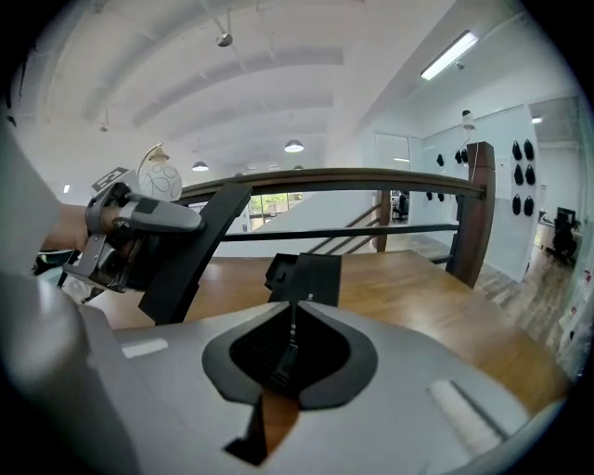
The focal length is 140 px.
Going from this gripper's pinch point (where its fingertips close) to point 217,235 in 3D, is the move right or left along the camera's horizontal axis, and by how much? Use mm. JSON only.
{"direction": "left", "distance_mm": 70}

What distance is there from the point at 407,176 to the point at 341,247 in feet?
5.105

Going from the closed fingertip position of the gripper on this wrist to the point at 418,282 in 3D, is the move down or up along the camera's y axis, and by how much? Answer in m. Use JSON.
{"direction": "down", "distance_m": 0.062}

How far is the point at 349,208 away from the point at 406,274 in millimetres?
1835

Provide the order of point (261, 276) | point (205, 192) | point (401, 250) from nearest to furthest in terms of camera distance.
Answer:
point (261, 276), point (401, 250), point (205, 192)

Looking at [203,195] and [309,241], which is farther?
[309,241]

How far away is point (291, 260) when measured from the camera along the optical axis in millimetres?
246

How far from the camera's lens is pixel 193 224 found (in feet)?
0.417

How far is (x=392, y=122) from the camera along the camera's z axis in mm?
2296

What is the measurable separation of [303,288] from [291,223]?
1932 millimetres

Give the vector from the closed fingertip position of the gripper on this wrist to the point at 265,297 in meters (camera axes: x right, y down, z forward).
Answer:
(-0.053, 0.080, 0.174)

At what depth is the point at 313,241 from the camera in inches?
81.84

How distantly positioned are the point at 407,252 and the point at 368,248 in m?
1.760

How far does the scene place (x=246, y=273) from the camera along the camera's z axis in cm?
38.1

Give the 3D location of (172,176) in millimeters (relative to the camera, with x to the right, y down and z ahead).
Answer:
(-367, -175, 327)

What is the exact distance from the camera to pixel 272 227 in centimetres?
214.0

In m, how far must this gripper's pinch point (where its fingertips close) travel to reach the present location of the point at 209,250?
0.085

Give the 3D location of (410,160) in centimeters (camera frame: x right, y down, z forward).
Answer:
(279.4, -176.7, 256.7)

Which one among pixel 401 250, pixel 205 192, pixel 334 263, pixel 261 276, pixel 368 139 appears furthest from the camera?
pixel 368 139

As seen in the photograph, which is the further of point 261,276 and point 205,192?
point 205,192

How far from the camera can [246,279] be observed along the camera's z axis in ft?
1.143

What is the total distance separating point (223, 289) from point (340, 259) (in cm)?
27.6

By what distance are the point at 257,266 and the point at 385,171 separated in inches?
22.42

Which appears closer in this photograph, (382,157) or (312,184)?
(312,184)

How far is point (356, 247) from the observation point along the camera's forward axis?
191.4cm

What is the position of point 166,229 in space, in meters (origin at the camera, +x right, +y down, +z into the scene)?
(-0.126, -0.005, 0.111)

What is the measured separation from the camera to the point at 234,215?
0.503ft
